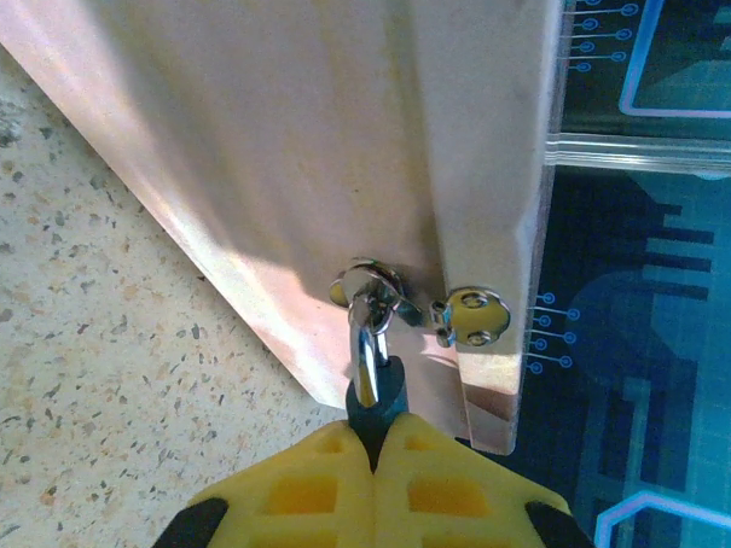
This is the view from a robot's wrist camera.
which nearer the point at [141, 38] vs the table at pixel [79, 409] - the point at [141, 38]
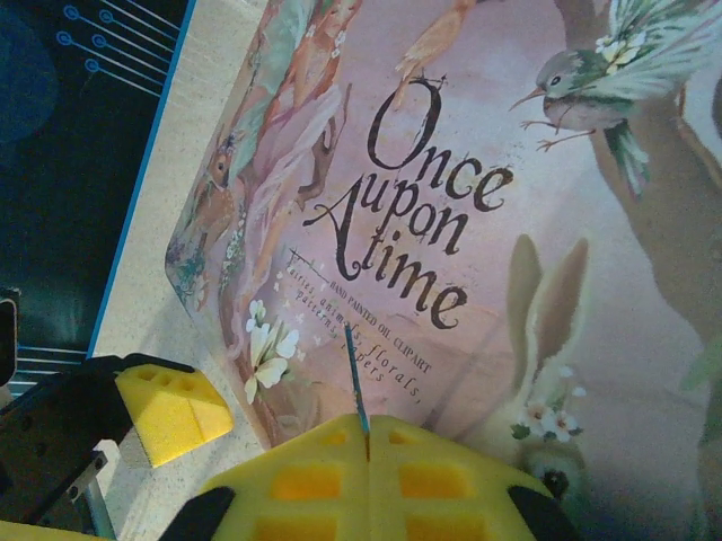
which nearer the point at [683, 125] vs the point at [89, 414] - the point at [683, 125]
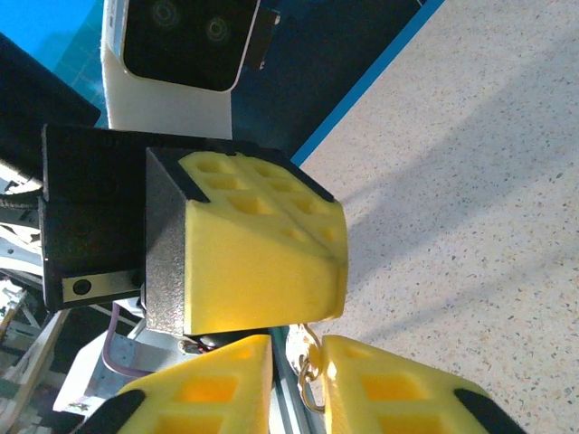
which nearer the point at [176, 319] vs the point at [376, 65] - the point at [176, 319]
